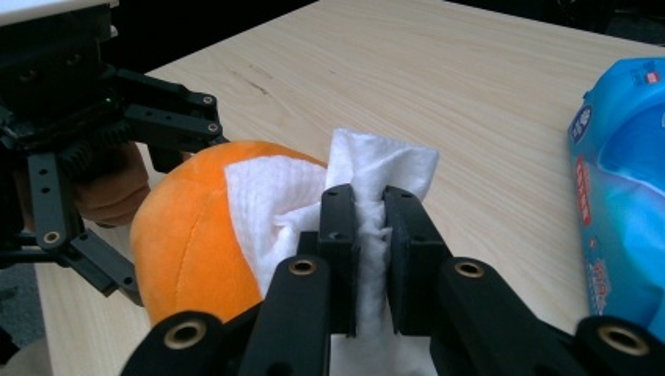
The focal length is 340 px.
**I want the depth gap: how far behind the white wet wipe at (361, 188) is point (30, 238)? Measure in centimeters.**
3.0 cm

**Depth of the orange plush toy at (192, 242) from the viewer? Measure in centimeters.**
9.5 cm

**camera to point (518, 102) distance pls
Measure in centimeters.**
32.8 cm

